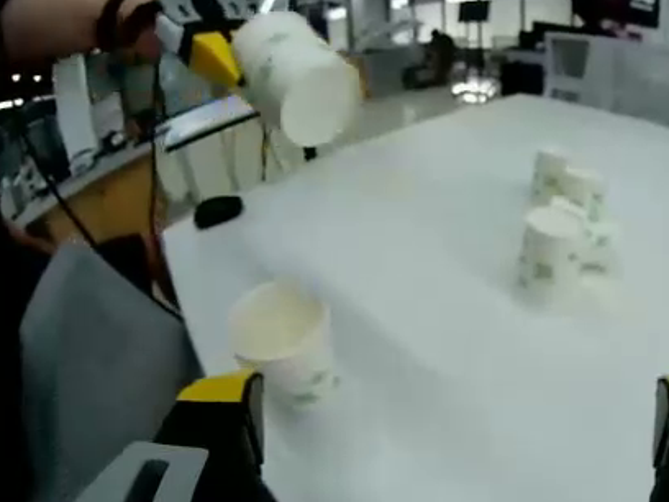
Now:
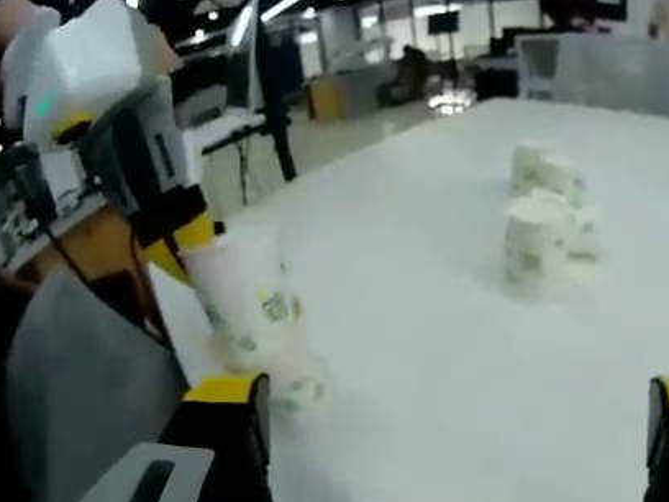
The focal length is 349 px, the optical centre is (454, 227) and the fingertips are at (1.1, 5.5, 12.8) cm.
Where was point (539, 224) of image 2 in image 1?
[555, 237]
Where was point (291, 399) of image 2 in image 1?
[302, 390]
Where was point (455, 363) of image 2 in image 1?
[463, 364]
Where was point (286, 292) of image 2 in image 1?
[302, 277]
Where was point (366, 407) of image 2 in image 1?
[376, 403]
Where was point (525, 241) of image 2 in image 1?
[540, 252]
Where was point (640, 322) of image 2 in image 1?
[645, 339]
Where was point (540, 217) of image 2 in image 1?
[557, 229]
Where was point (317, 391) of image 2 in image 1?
[330, 382]
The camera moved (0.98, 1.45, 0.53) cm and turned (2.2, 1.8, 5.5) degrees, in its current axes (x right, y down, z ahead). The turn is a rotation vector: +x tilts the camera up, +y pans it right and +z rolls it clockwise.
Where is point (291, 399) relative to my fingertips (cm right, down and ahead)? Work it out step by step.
In image 1: (302, 390)
Lens distortion: too large to triangulate
Estimated depth ≈ 19.1 cm
Right of the camera ≈ -10.7 cm
Down from the camera ≈ 11.3 cm
Offset = (right, down, depth) - fingertips = (-10.7, 11.3, 19.1) - (1.1, 5.5, 12.8) = (-11.8, 5.8, 6.3) cm
If I closed now, would that point be between the fingertips? no
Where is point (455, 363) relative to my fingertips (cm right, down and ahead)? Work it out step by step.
In image 1: (463, 364)
Lens distortion: small
Corrected for the turn = (463, 364) rotated by (-2.2, -1.8, -5.5) degrees = (466, 379)
Disparity in y = 379 - 363 = 16 px
Pixels from centre = 379 - 227 = 152 px
Depth = (focal length * move down - pixels from centre * move ahead) / disparity = (349 * 1.45 - 152 * 0.53) / 16 = (506.05 - 80.56) / 16 = 425.49 / 16 = 26.6 cm
Right of the camera ≈ 0.0 cm
Down from the camera ≈ 10.9 cm
Offset = (right, down, depth) - fingertips = (0.0, 10.9, 26.6) - (1.1, 5.5, 12.8) = (-1.1, 5.4, 13.8) cm
If I closed now, would that point be between the fingertips? no
